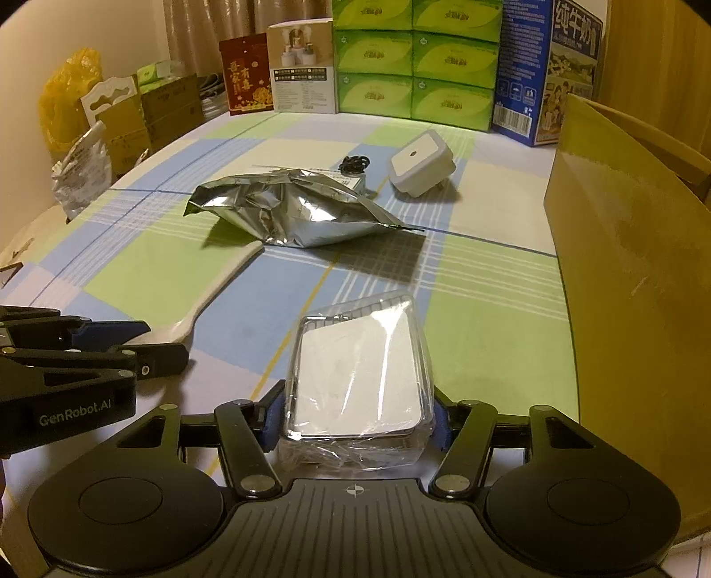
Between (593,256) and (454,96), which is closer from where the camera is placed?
(593,256)

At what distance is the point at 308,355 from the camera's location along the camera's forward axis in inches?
5.34

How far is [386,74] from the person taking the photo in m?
0.440

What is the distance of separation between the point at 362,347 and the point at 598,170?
188 mm

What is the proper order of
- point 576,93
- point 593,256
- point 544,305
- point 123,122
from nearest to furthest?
1. point 593,256
2. point 544,305
3. point 576,93
4. point 123,122

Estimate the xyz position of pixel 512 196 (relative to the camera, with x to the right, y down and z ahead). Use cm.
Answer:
(16.9, -11.8, 31.3)

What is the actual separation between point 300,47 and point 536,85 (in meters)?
0.387

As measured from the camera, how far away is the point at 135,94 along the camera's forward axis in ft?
3.326

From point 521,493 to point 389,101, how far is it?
0.570m

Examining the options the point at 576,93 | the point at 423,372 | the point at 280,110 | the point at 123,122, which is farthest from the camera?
the point at 123,122

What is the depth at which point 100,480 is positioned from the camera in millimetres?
45

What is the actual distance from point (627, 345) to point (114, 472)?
7.30 inches

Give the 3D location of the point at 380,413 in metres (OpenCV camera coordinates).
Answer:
(0.009, 0.037, 0.112)

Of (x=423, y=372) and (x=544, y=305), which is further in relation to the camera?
(x=544, y=305)

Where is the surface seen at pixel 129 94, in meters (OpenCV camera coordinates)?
(-1.006, -0.951, 1.003)

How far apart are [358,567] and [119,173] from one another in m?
1.354

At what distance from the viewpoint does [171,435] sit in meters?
0.068

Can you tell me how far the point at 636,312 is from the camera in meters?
0.109

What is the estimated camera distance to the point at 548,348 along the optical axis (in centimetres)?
18.4

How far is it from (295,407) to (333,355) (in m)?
0.026

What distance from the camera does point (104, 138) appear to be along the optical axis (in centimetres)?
79.7

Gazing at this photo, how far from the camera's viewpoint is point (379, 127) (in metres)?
0.460

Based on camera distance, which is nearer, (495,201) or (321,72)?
(495,201)
